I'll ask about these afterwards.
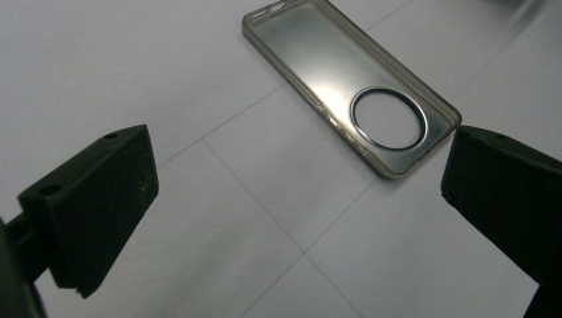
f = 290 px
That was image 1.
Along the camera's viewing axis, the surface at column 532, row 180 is 6.3 cm out.
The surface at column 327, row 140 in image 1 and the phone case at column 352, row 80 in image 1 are 6.0 cm apart.
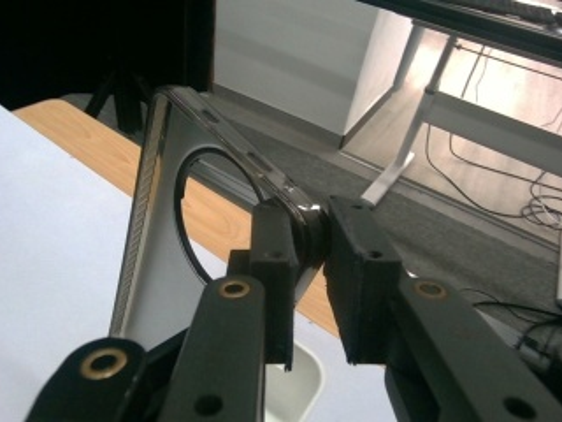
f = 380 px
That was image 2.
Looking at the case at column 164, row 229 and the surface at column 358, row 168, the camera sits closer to the case at column 164, row 229.
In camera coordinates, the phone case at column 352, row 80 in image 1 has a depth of 22.0 cm.
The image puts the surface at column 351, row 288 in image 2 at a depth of 7.8 cm.
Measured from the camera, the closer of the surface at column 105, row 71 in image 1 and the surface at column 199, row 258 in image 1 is the surface at column 199, row 258 in image 1.
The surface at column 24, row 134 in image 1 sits 16.6 cm from the camera.
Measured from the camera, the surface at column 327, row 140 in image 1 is 19.4 cm away.
